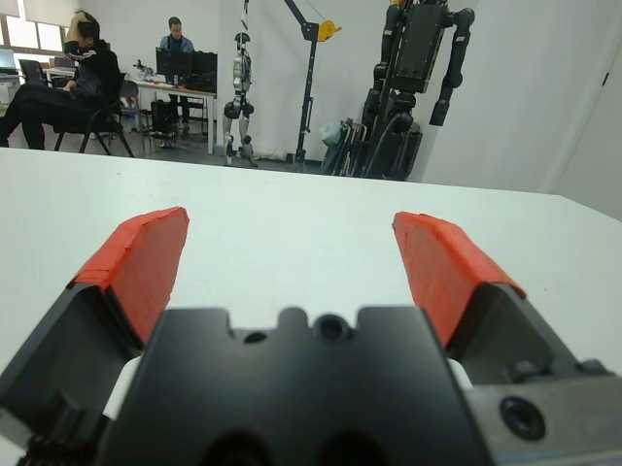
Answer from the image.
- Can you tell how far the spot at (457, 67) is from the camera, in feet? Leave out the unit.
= 7.0
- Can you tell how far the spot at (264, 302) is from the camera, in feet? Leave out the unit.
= 0.8
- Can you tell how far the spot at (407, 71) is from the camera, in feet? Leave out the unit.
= 6.9
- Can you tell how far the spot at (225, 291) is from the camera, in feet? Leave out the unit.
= 0.9
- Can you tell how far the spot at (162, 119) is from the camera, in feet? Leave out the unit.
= 12.8
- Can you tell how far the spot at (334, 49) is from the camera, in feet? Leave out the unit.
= 11.5
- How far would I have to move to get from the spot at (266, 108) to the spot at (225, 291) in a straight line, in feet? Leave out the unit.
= 12.8
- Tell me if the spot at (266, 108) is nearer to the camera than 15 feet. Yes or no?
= Yes
